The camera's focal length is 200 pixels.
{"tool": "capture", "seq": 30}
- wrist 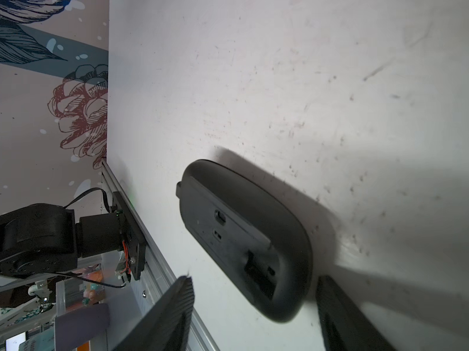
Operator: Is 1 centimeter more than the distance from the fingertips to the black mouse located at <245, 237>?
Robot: no
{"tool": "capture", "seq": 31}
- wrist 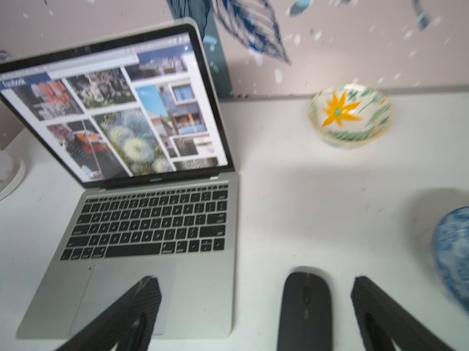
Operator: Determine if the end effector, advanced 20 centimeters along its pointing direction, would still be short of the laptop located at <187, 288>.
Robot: no
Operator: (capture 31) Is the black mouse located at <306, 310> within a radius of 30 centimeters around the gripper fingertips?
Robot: yes
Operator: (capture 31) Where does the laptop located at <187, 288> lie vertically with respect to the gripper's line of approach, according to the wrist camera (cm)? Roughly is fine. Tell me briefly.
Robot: Nudge it 16 centimeters down.
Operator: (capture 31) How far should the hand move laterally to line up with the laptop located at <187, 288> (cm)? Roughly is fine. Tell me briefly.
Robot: Probably 9 centimeters left.
